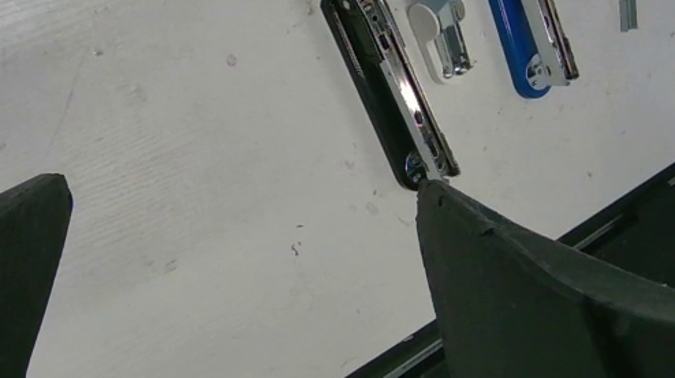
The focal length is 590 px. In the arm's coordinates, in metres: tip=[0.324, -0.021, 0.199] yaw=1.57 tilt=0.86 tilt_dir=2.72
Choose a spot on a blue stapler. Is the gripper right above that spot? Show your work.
Blue stapler: pixel (540, 59)
Spot straight below the gripper: (105, 112)
Offset right in the image ≈ 0.311 m
Offset up in the image ≈ 0.027 m
Image right, in the arm's axes = (cos(yaw), sin(yaw)) = (cos(1.57), sin(1.57)) = (0.001, 1.000)
Image up, in the arm's axes = (-sin(yaw), cos(yaw)) = (-1.000, 0.001)
Move = offset right · image right + offset up · image up = 0.311 · (0.001, 1.000) + 0.027 · (-1.000, 0.001) = (-0.027, 0.311) m
Goal = tip + move = (0.324, -0.021) + (-0.027, 0.311) = (0.297, 0.290) m
Length of the move = √((-0.027)² + 0.311²) = 0.312 m
Lined up (within 0.02 m)? 0.312 ≥ 0.02, so no
